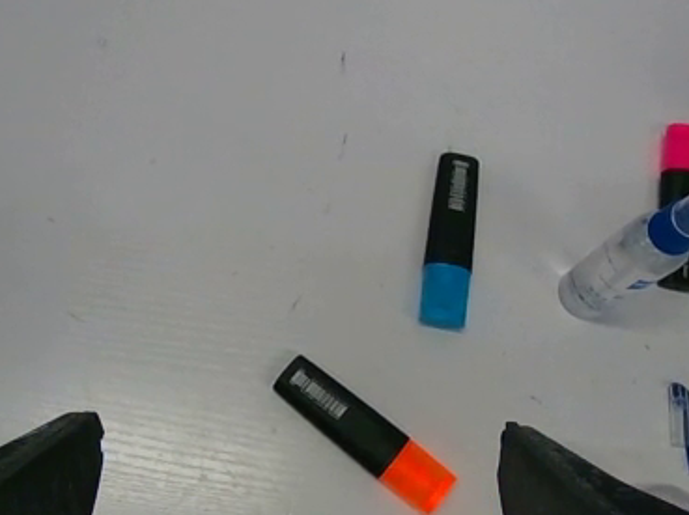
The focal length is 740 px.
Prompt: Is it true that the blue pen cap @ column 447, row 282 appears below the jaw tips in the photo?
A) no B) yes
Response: A)

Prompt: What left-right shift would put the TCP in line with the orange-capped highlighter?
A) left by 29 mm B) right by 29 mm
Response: B)

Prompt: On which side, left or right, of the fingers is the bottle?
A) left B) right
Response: B)

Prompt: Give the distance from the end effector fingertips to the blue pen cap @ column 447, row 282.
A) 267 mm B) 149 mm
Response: A)

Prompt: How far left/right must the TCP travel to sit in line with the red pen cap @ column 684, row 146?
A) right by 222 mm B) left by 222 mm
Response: A)

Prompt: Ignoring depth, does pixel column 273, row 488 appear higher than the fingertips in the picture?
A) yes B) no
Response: B)

